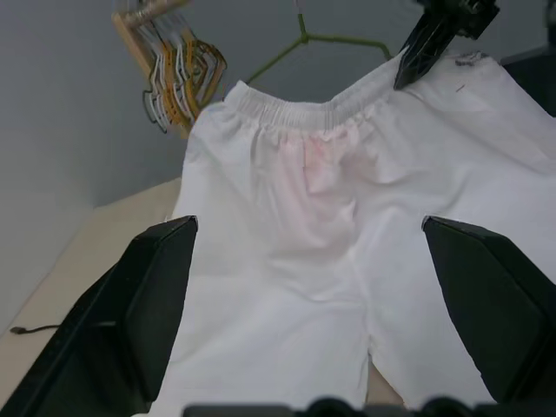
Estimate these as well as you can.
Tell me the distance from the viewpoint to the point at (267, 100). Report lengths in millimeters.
Somewhere near 311 millimeters.

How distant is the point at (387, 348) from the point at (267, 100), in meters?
~0.231 meters

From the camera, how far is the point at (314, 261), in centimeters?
About 32.8 centimeters from the camera.

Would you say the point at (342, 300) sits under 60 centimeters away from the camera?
Yes

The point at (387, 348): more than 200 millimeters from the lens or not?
Yes

